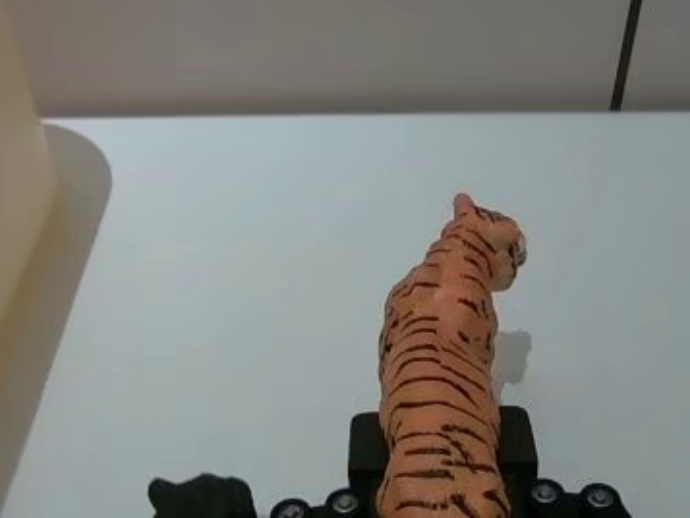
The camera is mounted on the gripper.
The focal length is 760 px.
Find the depth of the point at [302, 414]. Measure in cm. A rough figure will do.
21 cm
Find an orange striped tiger. Give the pixel, then the depth in cm. If it isn't there, say "n/a".
[443, 372], 16 cm
Give me the depth of the point at [227, 147]. Measure in cm. A rough figure will do.
30 cm
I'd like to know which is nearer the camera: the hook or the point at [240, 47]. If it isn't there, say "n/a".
n/a
